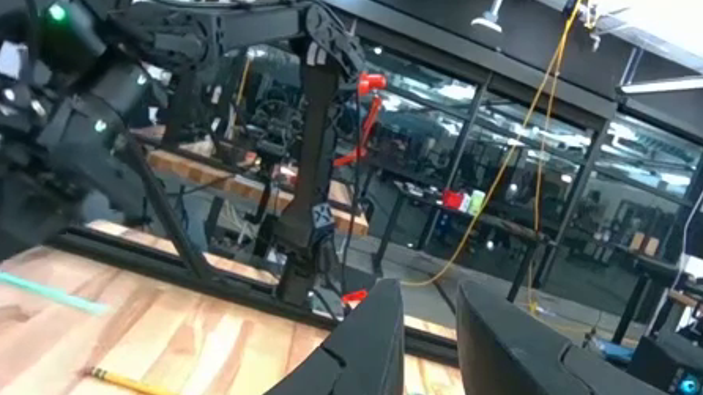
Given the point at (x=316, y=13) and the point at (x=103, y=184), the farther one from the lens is the point at (x=316, y=13).
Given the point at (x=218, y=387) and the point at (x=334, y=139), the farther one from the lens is the point at (x=334, y=139).
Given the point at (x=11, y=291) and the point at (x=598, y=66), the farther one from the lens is the point at (x=598, y=66).
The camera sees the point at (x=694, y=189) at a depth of 4.464 meters.
